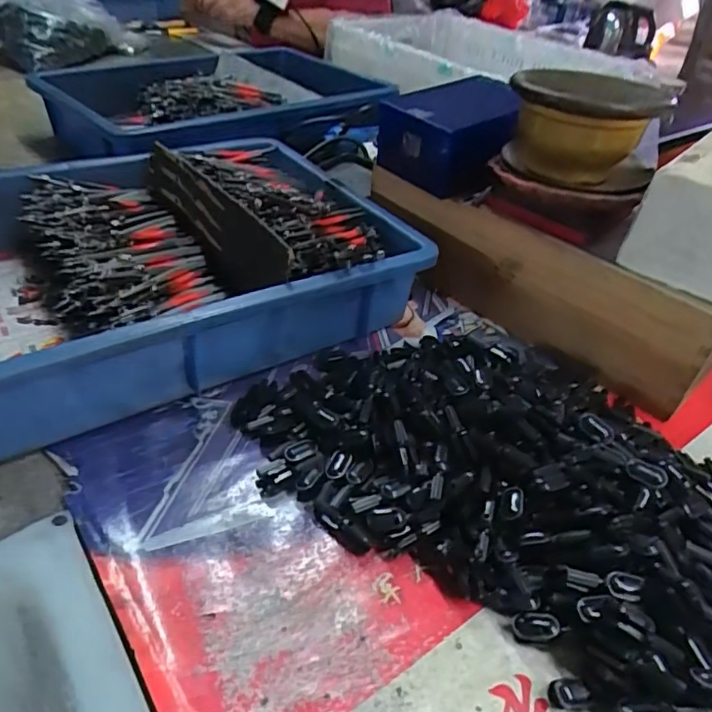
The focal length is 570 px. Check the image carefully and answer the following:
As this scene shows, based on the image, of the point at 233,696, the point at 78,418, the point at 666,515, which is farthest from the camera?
the point at 78,418

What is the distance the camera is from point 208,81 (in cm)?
82.7

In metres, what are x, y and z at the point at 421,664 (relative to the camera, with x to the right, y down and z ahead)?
(0.033, 0.155, 0.287)

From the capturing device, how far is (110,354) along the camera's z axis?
1.129 ft

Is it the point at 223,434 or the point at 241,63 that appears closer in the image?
the point at 223,434

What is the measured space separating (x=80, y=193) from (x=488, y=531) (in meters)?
0.429

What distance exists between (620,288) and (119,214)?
0.413 meters

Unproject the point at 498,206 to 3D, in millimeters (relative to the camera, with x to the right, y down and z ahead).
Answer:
(118, -123, 472)

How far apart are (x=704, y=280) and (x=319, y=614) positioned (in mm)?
330

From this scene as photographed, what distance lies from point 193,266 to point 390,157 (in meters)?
0.207

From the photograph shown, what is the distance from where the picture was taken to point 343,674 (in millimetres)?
279

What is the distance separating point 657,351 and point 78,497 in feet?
1.338

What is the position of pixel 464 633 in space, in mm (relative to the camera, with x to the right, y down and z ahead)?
(58, 147, 302)

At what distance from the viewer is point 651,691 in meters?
0.264

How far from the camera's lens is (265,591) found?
1.009 ft

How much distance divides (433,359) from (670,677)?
0.772 feet

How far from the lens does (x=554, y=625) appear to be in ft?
0.971

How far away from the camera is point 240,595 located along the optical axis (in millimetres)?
305

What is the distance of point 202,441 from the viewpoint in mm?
389

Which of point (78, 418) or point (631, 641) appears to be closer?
point (631, 641)

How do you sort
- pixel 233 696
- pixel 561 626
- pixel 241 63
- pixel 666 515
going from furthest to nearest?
pixel 241 63
pixel 666 515
pixel 561 626
pixel 233 696

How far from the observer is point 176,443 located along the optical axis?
0.385 meters
